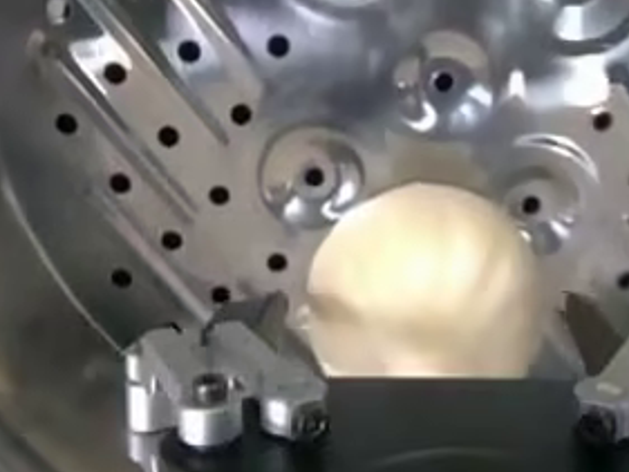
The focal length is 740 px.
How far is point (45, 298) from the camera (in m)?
0.226
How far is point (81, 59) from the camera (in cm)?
22.6
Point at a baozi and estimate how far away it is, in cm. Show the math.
Position in the image: (419, 280)
Edges: (307, 280), (538, 280)
Apparent span = 538 − 307 = 231 px
Actual span ≈ 7.4 cm
Distance from the camera = focal length × actual span ÷ apparent span = 740 × 7.4 ÷ 231 = 23.7 cm
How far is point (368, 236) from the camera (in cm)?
23.3
